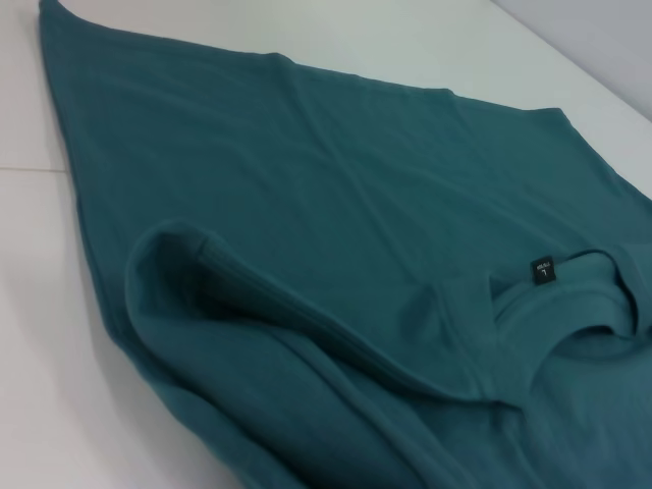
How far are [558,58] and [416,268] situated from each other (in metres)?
0.734

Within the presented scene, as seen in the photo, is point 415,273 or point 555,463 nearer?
point 555,463

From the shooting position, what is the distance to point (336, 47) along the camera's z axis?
24.60 inches

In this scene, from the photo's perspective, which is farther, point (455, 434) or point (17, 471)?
point (455, 434)

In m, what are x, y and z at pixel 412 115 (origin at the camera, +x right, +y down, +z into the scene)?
(0.082, -0.118, 0.550)

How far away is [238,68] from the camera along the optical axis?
0.489 m

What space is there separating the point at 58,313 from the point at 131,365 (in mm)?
37

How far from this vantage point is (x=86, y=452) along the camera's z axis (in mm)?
211

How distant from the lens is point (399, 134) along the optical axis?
0.509 meters

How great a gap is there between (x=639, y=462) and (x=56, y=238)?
29.8 centimetres

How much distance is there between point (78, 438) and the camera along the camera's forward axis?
21.4 cm

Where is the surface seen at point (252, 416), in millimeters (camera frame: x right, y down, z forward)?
(-26, 65, 242)

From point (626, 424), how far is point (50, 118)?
351 mm

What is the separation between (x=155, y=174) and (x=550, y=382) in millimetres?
238

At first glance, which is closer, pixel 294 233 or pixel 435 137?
pixel 294 233

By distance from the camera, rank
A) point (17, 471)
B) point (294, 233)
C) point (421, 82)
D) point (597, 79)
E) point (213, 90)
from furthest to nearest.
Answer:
point (597, 79), point (421, 82), point (213, 90), point (294, 233), point (17, 471)

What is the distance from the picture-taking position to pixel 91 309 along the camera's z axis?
0.846ft

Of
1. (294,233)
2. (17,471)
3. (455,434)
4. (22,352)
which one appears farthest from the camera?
(294,233)

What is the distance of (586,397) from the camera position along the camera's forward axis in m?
0.327

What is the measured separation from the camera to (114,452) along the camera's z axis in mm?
215

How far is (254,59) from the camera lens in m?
0.514

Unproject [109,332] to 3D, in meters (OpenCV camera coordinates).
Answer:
(-0.083, 0.034, 0.248)

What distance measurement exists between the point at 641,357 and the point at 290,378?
9.36 inches
